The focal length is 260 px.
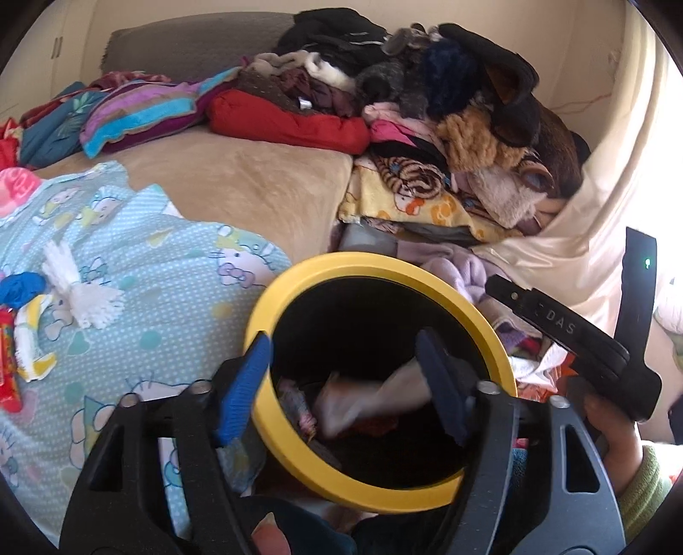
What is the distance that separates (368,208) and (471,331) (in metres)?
0.55

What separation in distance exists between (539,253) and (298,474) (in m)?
0.83

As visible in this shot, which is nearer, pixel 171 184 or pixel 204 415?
pixel 204 415

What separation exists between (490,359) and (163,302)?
1.130 feet

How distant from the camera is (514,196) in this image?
2.120 feet

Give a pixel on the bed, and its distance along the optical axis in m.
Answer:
(256, 188), 0.432 m

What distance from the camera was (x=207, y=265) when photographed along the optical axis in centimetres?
25.2

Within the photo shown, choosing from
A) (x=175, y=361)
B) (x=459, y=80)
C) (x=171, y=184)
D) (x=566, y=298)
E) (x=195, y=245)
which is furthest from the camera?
(x=459, y=80)

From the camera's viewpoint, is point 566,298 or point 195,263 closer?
point 195,263

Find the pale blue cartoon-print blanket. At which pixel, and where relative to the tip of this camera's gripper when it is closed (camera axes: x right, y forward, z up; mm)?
(171, 299), offset (-159, 78, 9)

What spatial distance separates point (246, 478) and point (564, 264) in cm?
88.7

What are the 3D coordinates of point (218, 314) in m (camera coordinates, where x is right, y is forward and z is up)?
(-0.113, 0.222, -0.039)

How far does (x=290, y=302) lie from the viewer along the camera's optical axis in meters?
0.24

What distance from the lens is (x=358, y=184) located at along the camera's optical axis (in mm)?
786

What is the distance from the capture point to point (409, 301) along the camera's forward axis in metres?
0.32

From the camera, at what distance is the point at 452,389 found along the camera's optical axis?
0.07 m

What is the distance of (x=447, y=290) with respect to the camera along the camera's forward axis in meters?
0.31

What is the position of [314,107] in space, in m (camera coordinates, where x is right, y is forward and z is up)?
(-0.089, 0.767, 0.561)

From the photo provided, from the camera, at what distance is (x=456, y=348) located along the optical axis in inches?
11.46
